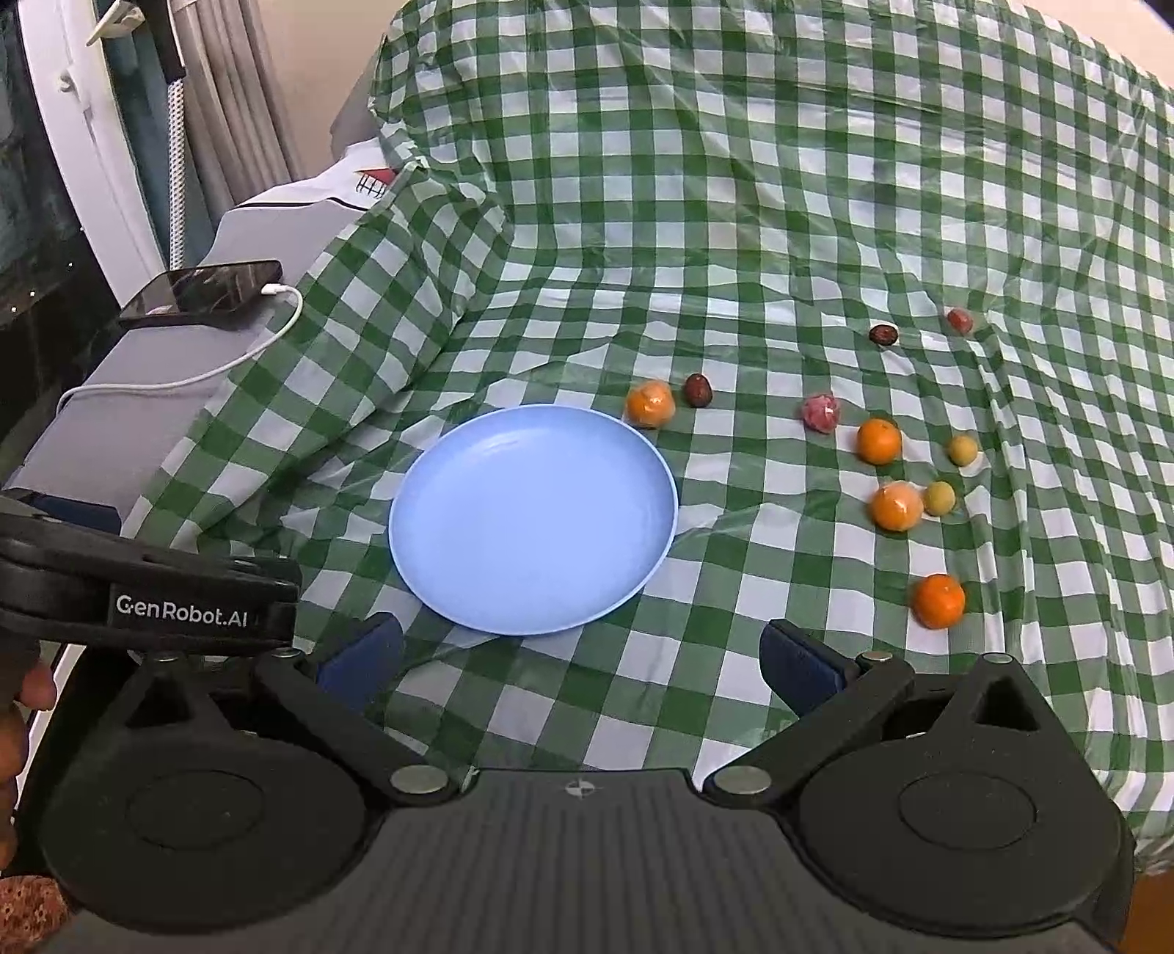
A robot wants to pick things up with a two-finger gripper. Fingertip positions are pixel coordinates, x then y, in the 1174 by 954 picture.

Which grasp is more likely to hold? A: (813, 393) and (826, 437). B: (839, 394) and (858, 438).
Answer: A

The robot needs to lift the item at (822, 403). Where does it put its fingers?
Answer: [[828, 444], [829, 391]]

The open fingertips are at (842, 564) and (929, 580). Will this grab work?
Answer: No

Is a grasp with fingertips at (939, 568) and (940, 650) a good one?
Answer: Yes

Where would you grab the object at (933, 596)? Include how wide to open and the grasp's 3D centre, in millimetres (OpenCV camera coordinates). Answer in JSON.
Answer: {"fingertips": [[906, 578], [962, 636]], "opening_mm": 59, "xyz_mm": [239, 78, 311]}

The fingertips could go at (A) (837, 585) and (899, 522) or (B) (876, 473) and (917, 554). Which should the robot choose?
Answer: B

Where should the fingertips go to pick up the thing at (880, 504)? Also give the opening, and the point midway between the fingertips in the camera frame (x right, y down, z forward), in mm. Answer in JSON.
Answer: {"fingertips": [[861, 491], [927, 532]], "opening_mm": 61, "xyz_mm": [232, 15, 363]}

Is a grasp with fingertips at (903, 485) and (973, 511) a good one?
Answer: No

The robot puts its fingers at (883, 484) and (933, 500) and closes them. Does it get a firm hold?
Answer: No

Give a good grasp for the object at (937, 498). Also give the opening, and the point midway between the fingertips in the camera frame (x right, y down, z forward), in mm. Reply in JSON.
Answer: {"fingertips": [[916, 484], [961, 516]], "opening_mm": 46, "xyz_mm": [280, 7, 367]}

